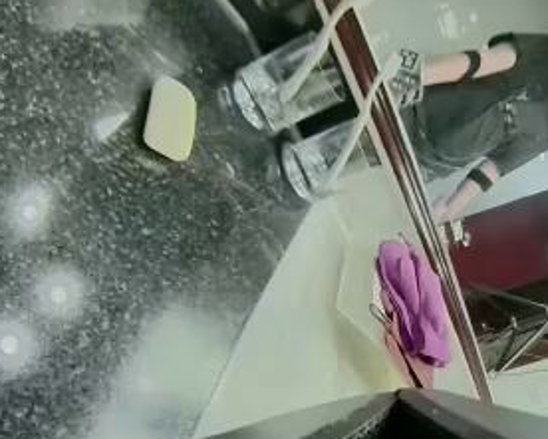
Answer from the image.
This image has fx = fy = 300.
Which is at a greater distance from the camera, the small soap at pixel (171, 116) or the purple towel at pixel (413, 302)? purple towel
